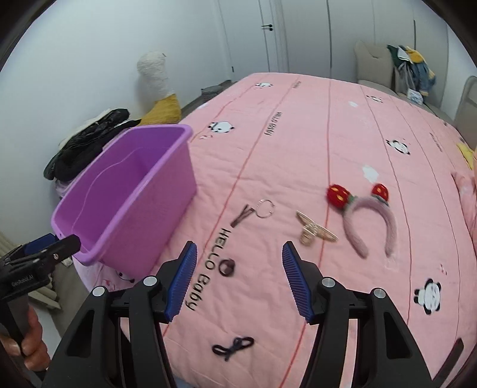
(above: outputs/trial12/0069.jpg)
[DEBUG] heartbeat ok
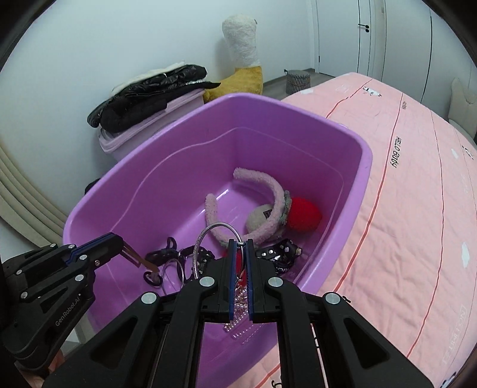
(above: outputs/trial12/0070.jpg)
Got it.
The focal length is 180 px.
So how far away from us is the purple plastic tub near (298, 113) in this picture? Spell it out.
two hundred thirty-four millimetres
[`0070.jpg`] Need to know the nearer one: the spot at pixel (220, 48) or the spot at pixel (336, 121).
the spot at pixel (336, 121)
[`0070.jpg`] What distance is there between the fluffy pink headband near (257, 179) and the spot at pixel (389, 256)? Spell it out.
three hundred fourteen millimetres
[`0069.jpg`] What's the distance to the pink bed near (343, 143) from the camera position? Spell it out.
five hundred fifty-four millimetres
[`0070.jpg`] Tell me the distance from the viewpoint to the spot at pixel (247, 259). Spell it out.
one hundred four millimetres
